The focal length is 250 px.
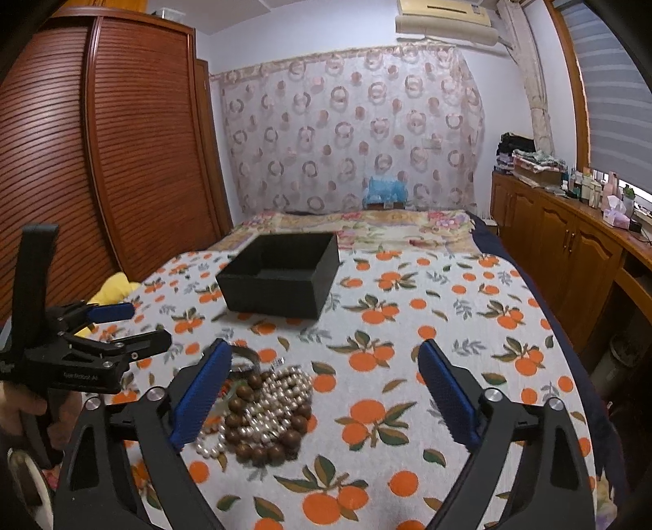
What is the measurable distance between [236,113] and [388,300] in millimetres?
2389

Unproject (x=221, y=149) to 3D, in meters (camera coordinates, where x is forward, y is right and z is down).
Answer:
(2.039, -0.982, -1.193)

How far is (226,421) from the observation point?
6.48 inches

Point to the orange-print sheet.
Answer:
(469,310)

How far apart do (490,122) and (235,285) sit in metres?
2.323

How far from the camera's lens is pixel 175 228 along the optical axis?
1.076m

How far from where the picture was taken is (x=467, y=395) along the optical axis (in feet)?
0.221

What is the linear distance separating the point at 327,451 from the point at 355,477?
31 mm

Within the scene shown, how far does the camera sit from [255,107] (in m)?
1.838

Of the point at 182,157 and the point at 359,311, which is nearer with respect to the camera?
the point at 359,311

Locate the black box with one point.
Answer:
(281,277)

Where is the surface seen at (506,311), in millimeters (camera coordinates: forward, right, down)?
(247, 223, 44)

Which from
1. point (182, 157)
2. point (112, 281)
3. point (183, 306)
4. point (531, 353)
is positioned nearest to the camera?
point (531, 353)

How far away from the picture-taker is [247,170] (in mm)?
2167

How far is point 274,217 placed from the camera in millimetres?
1537

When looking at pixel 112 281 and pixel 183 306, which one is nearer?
pixel 183 306

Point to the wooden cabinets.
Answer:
(562, 253)

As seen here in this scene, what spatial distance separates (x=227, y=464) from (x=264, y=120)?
2374 millimetres

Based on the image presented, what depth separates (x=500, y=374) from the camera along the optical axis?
0.180 metres

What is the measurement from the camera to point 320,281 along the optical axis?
11.42 inches
